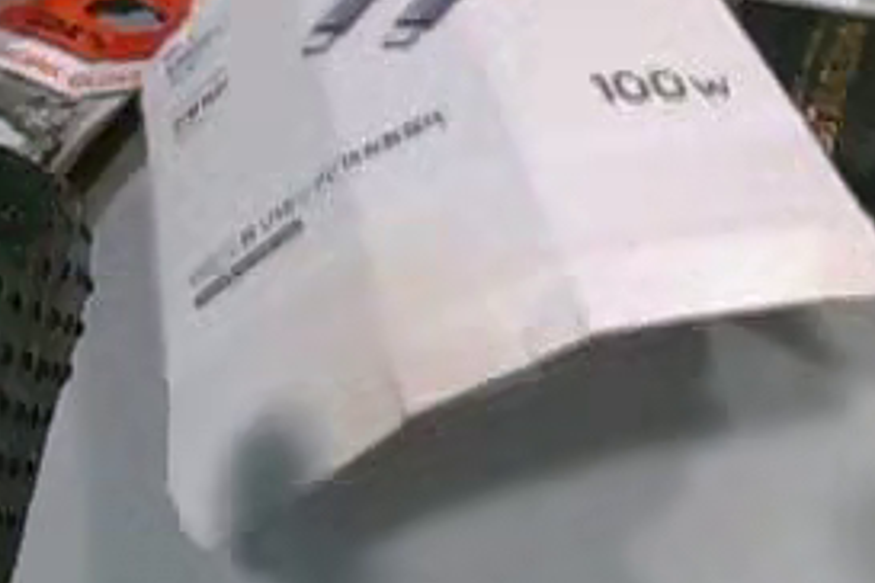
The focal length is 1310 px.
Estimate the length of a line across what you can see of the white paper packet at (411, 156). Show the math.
Actual span ≈ 9.9 cm
Edge pixels: (159, 258), (739, 26)
Apparent span = √((739 − 159)² + (258 − 26)²) = 625 px
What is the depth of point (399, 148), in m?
0.18
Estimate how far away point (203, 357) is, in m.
0.18
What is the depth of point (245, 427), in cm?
17.1
